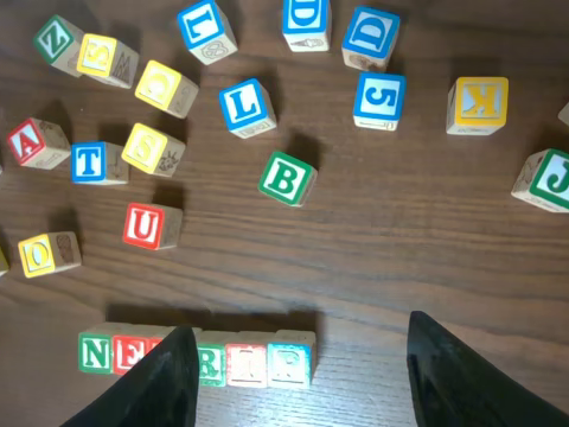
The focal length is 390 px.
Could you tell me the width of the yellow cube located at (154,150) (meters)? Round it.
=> 0.04 meters.
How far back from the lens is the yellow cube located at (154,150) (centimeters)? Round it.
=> 28 centimeters.
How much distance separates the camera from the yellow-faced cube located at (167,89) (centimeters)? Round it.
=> 28 centimeters.
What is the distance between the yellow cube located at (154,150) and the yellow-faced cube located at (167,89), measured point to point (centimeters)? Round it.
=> 5 centimeters.
